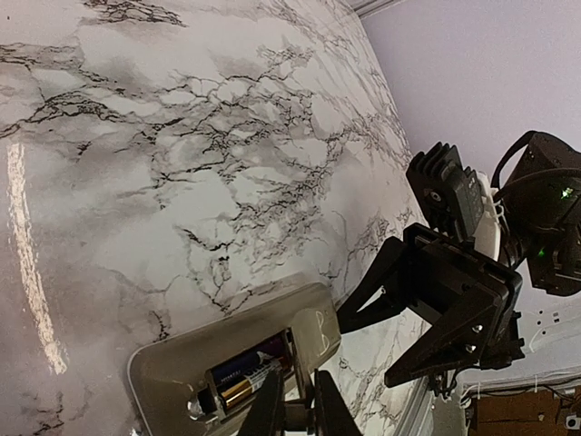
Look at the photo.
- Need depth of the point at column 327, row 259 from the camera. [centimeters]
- 23.0 centimeters
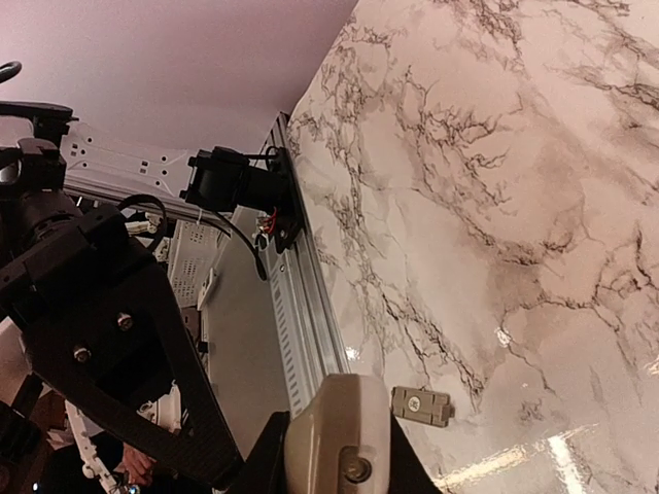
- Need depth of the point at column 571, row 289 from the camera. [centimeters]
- 15.7 centimeters
